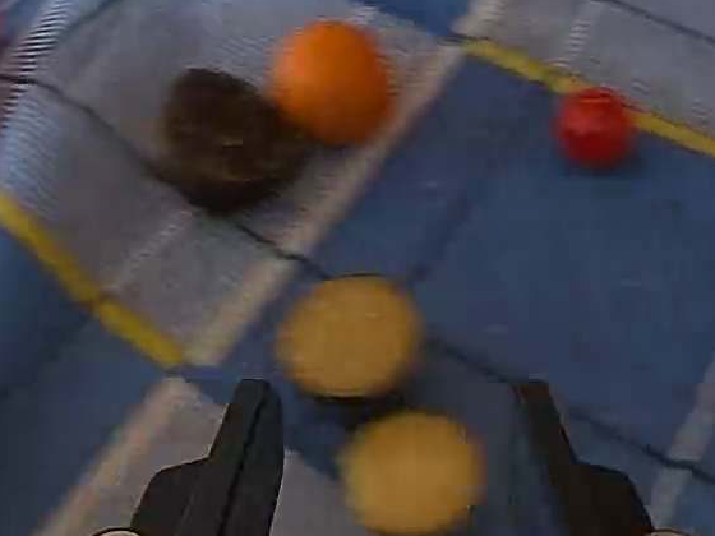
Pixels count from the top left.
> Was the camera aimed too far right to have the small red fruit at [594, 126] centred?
no
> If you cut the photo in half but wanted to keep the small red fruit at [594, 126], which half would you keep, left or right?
right
